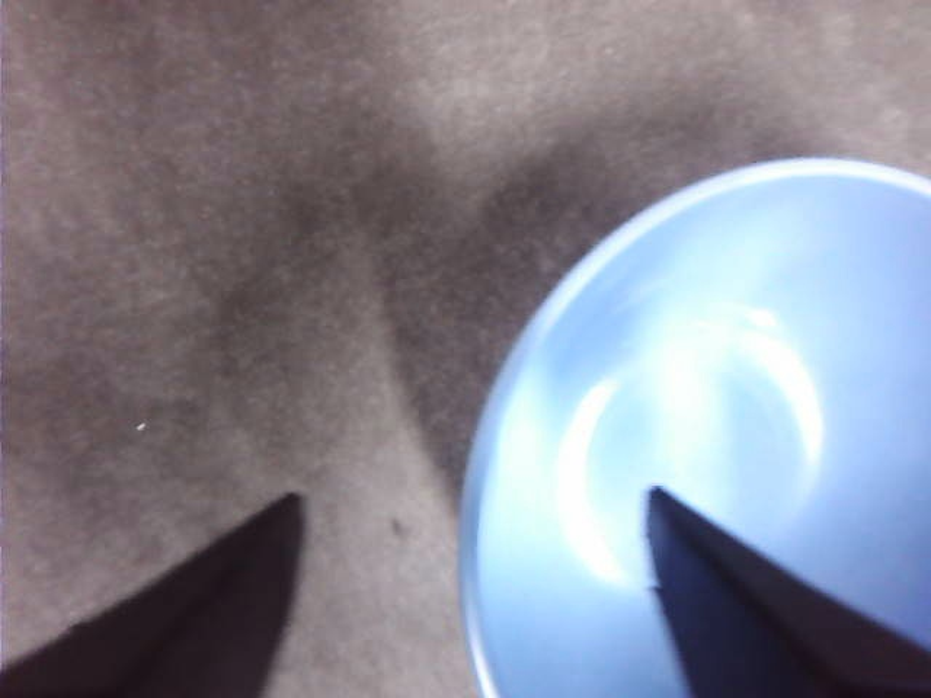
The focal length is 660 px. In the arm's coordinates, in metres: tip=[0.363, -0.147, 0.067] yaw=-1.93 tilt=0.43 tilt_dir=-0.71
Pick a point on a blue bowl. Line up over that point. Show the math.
Blue bowl: at (729, 356)
Where the gripper would land: (481, 508)
Gap right in the picture ~ 0.068 m
Gap up in the picture ~ 0.029 m
Picture right, in the arm's axes = (cos(yaw), sin(yaw)) = (cos(-1.93), sin(-1.93)) = (-0.352, -0.936)
Picture up, in the arm's axes = (-sin(yaw), cos(yaw)) = (0.936, -0.352)
Move = gap right * picture right + gap up * picture up = 0.068 * (-0.352, -0.936) + 0.029 * (0.936, -0.352) = (0.003, -0.074) m
New position = tip + move = (0.363, -0.147) + (0.003, -0.074) = (0.366, -0.221) m
Length of the move = sqrt(0.003**2 + (-0.074)**2) = 0.074 m
Lined up before the move (within 0.02 m)? 0.074 >= 0.02, so no
